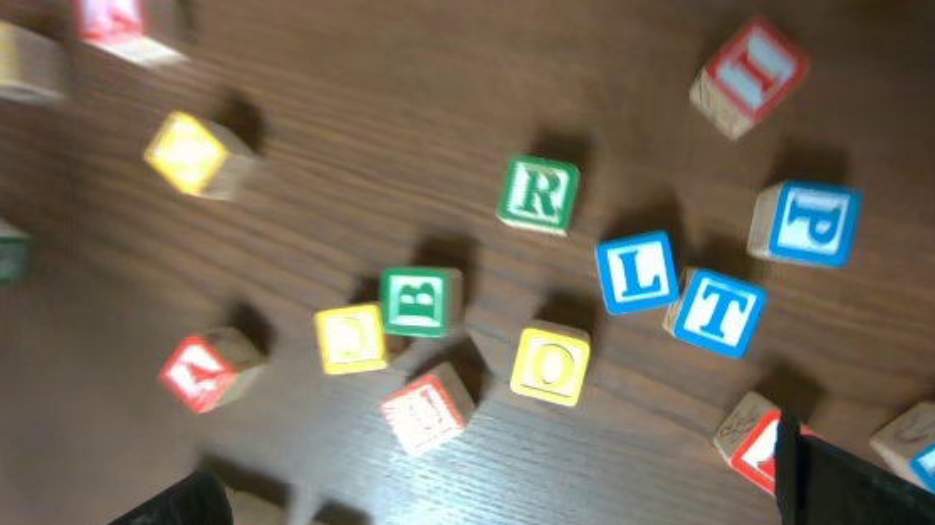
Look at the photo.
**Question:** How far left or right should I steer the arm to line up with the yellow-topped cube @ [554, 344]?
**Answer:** The lateral shift required before the jaws line up with the yellow-topped cube @ [554, 344] is 2.8 centimeters to the right.

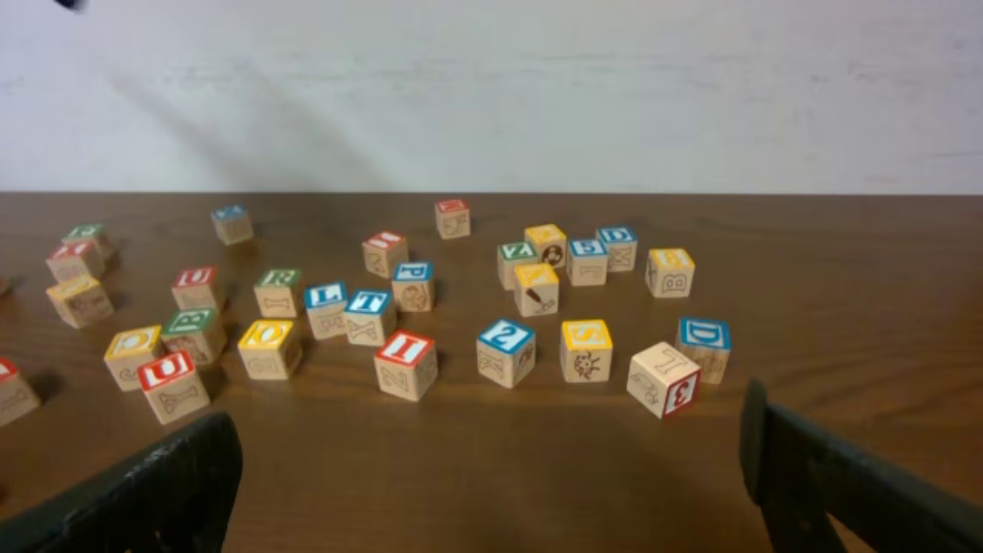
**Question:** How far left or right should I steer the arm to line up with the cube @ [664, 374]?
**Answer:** The lateral shift required before the jaws line up with the cube @ [664, 374] is 10.4 centimeters to the right.

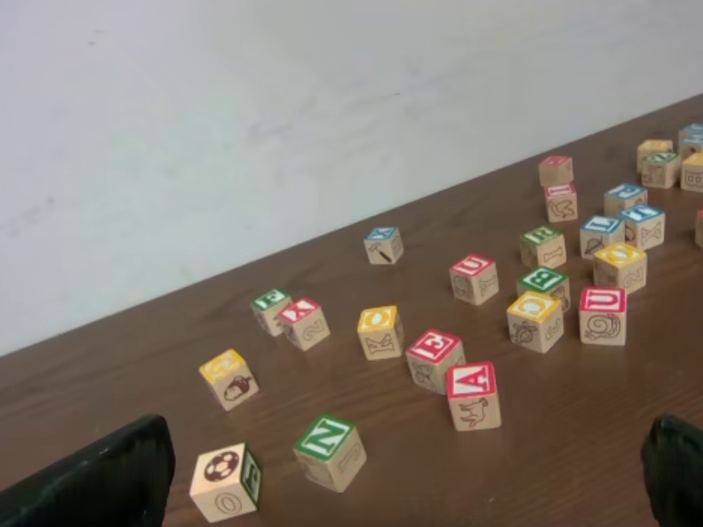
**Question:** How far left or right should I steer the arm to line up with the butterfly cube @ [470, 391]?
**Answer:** The lateral shift required before the jaws line up with the butterfly cube @ [470, 391] is 4.2 centimeters to the right.

